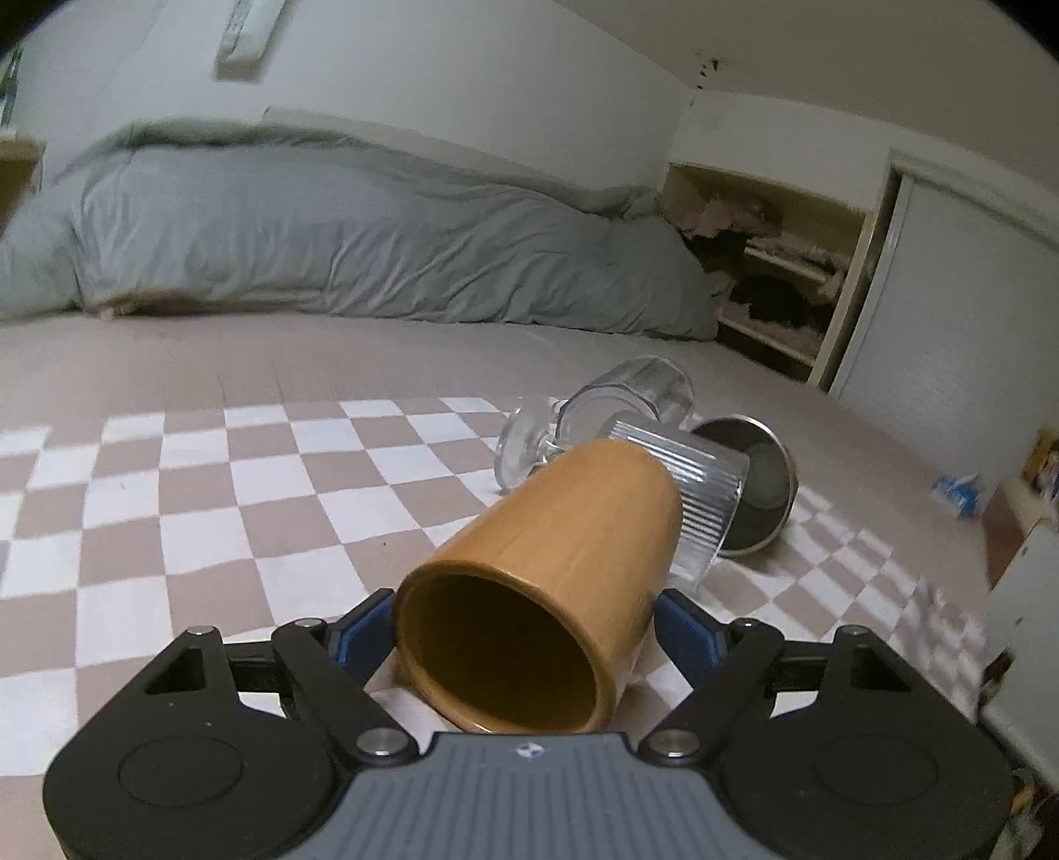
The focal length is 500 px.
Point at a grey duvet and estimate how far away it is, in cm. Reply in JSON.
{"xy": [185, 213], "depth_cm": 57.2}
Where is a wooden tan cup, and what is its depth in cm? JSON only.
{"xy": [523, 622], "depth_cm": 17.0}
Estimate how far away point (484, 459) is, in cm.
30.7
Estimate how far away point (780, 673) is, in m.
0.09
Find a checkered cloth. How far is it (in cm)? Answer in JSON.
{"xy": [248, 520], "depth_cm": 19.7}
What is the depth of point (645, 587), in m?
0.14
